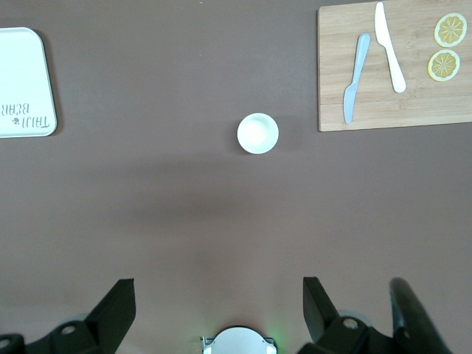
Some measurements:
the standing cup near x=257, y=134 width across:
7.8 cm
the board near x=419, y=103 observed depth:
58.2 cm
